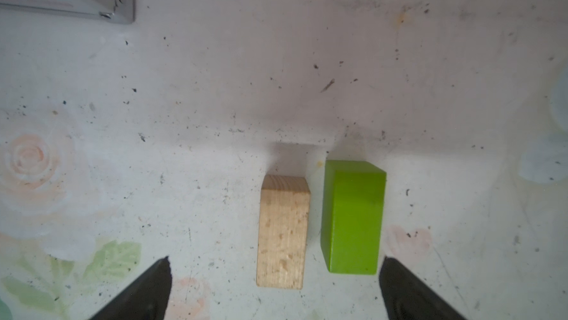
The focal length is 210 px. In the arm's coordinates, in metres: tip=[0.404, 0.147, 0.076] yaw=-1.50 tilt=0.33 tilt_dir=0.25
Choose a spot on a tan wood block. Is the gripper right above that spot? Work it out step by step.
Tan wood block: at (285, 191)
Spot straight below the gripper: (277, 230)
Gap right in the image ≈ 0.006 m
Gap up in the image ≈ 0.023 m
Image right, in the arm's axes = (cos(yaw), sin(yaw)) = (cos(-1.50), sin(-1.50)) = (0.071, -0.997)
Image up, in the arm's axes = (-sin(yaw), cos(yaw)) = (0.997, 0.071)
Move = gap right · image right + gap up · image up = 0.006 · (0.071, -0.997) + 0.023 · (0.997, 0.071) = (0.023, -0.004) m
Goal = tip + move = (0.404, 0.147) + (0.023, -0.004) = (0.427, 0.143) m
Distance to move = √(0.023² + (-0.004)²) = 0.023 m
Lined up (within 0.02 m)? 0.023 ≥ 0.02, so no
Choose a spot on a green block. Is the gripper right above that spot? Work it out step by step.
Green block: at (355, 181)
Spot straight below the gripper: (277, 230)
Gap right in the image ≈ 0.045 m
Gap up in the image ≈ 0.028 m
Image right, in the arm's axes = (cos(yaw), sin(yaw)) = (cos(-1.50), sin(-1.50)) = (0.071, -0.997)
Image up, in the arm's axes = (-sin(yaw), cos(yaw)) = (0.997, 0.071)
Move = gap right · image right + gap up · image up = 0.045 · (0.071, -0.997) + 0.028 · (0.997, 0.071) = (0.031, -0.043) m
Goal = tip + move = (0.404, 0.147) + (0.031, -0.043) = (0.435, 0.104) m
Distance to move = √(0.031² + (-0.043)²) = 0.053 m
Lined up (within 0.02 m)? 0.053 ≥ 0.02, so no
